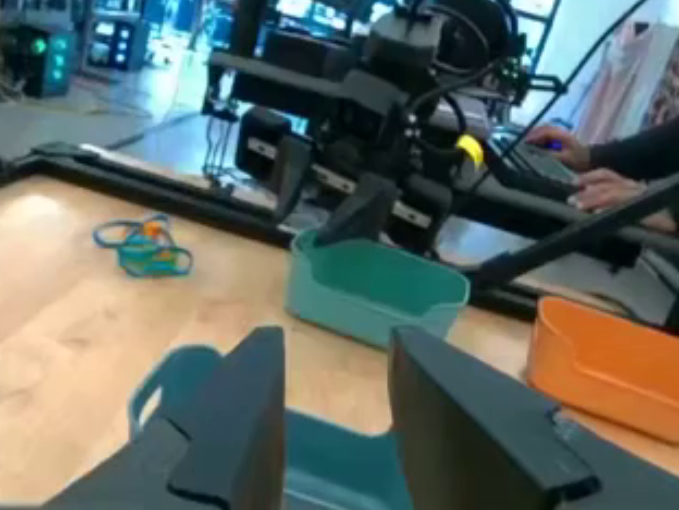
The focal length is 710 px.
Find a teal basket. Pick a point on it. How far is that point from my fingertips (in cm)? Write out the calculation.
Where the fingertips would meet: pixel (336, 370), depth ≈ 11.0 cm
Teal basket: pixel (368, 282), depth ≈ 67.7 cm
Forward = object depth - fingertip depth = 67.7 - 11.0 = 56.7 cm
Right of the fingertips ≈ 8.3 cm
Down from the fingertips ≈ 1.5 cm
Straight-line distance = √(forward² + right² + down²) = √(56.7² + 8.3² + 1.5²) = 57.3 cm
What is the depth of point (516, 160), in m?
1.08
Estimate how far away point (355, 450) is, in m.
0.39
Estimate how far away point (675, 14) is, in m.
4.62
